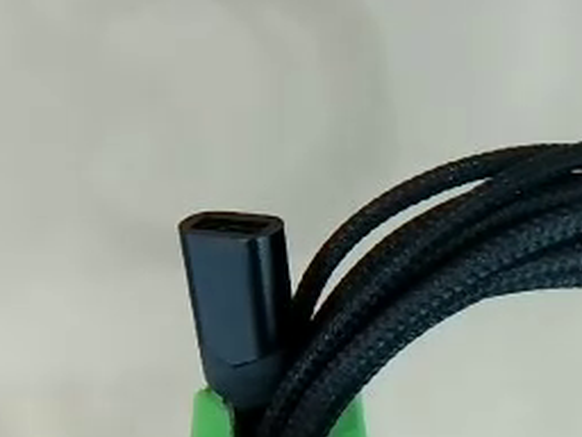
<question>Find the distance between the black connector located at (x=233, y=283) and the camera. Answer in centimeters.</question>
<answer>12.7 centimeters</answer>
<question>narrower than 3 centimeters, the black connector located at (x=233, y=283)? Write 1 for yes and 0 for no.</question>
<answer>1</answer>
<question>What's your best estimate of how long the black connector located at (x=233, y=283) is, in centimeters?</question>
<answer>3.3 centimeters</answer>
